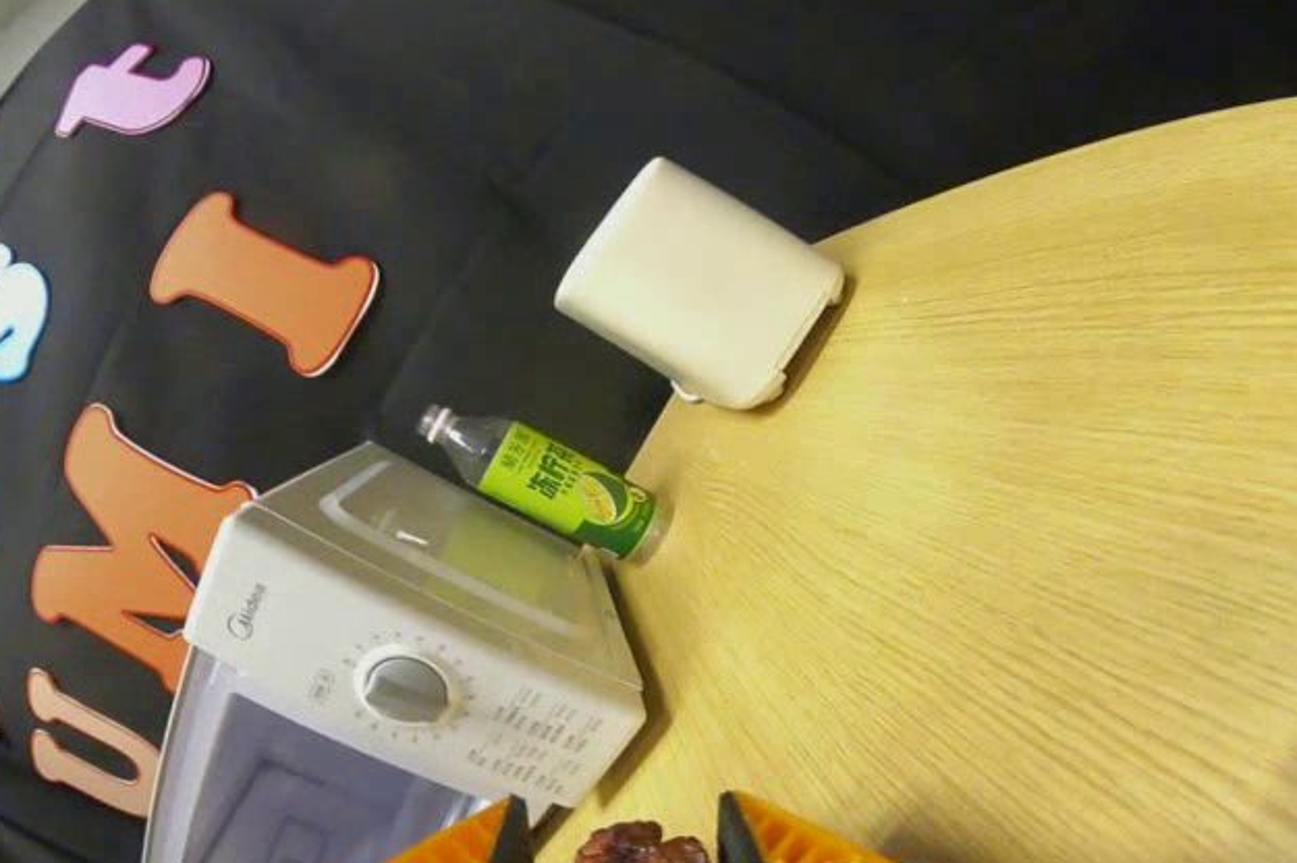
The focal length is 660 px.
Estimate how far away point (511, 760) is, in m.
0.31
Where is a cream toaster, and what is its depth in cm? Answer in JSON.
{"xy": [702, 283], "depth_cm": 36.6}
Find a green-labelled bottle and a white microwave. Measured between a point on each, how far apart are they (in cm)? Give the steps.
Green-labelled bottle: pixel (550, 486), depth ≈ 47.2 cm
White microwave: pixel (405, 691), depth ≈ 29.0 cm
Offset across the image ≈ 12.7 cm
Depth offset = 47.2 − 29.0 = 18.2 cm
Straight-line distance = √(offset across the image² + depth offset²) = √(12.7² + 18.2²) = 22.2 cm
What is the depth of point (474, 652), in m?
0.29
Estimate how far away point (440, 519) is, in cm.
43.2
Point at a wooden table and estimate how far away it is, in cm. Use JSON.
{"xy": [1100, 494], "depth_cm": 14.6}
